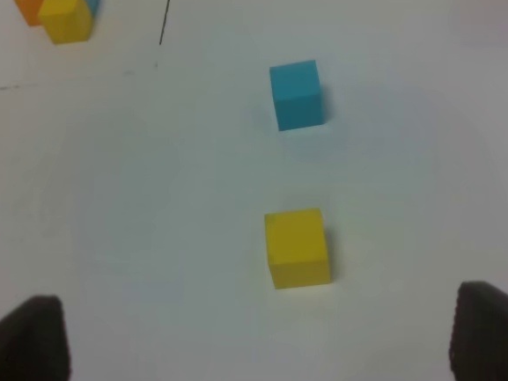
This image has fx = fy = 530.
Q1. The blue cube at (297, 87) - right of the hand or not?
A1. Yes

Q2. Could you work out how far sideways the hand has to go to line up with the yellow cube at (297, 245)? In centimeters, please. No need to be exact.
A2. 4 to the right

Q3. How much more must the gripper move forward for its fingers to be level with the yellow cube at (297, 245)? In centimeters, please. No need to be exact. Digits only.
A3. 20

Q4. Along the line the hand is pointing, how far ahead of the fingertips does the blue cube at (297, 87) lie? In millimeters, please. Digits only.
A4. 324

